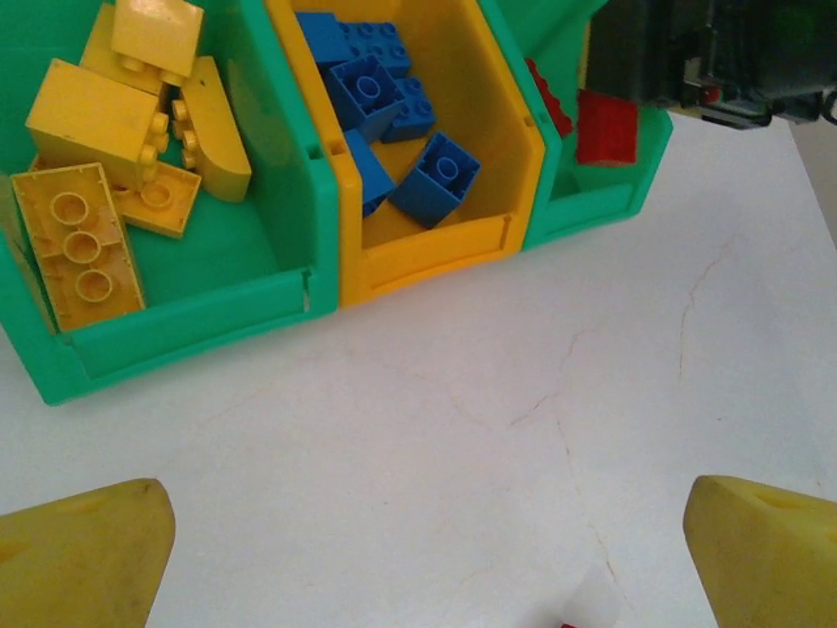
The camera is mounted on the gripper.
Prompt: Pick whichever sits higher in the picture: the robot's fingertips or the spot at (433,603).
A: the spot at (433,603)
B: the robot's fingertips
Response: B

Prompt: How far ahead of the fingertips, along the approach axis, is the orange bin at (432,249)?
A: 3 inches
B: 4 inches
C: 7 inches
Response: C

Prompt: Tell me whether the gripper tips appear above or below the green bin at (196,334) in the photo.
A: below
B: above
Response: A

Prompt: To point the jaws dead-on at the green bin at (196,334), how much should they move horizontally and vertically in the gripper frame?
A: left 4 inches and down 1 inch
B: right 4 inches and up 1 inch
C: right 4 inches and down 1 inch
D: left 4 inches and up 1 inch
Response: A

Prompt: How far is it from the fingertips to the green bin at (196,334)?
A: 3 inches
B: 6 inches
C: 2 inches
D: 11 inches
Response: B

